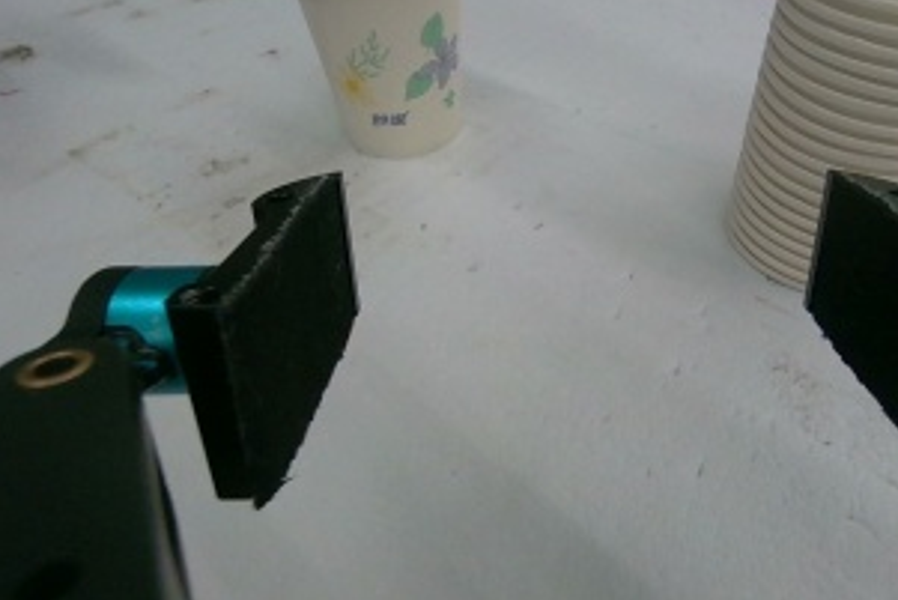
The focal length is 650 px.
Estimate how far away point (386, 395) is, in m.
0.19
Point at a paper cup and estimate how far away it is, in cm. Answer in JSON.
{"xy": [398, 108], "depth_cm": 26.7}
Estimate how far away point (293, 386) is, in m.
0.08
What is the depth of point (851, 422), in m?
0.18
